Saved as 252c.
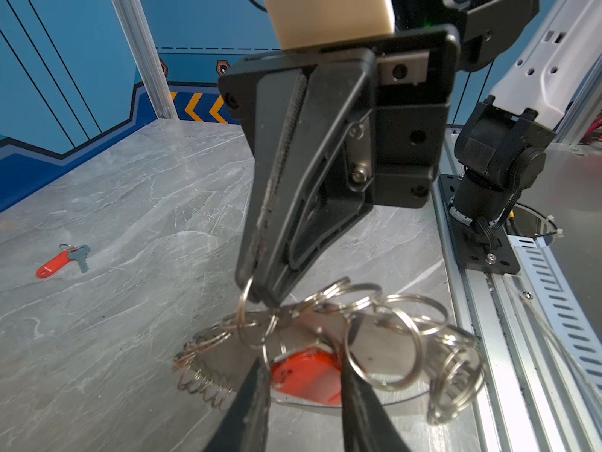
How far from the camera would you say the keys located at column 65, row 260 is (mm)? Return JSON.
{"value_mm": 351}

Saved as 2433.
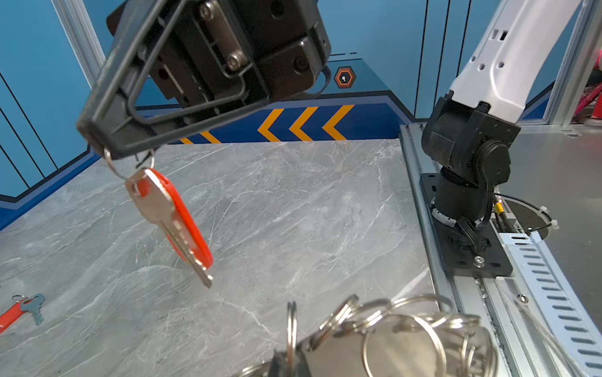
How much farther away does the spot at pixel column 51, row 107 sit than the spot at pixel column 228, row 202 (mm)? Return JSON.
{"value_mm": 134}

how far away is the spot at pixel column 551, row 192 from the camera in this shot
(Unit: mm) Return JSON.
{"value_mm": 450}

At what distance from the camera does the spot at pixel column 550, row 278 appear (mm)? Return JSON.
{"value_mm": 333}

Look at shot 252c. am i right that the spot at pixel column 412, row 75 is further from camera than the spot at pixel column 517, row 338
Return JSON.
{"value": false}

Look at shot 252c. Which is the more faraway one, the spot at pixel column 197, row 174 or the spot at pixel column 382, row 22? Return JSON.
{"value": "spot at pixel column 197, row 174"}

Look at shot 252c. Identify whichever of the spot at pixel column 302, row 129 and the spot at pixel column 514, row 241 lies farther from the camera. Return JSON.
{"value": "spot at pixel column 514, row 241"}

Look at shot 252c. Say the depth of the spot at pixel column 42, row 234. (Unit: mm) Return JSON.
{"value_mm": 393}

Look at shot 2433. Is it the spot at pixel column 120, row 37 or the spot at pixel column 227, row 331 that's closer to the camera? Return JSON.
{"value": "spot at pixel column 120, row 37"}

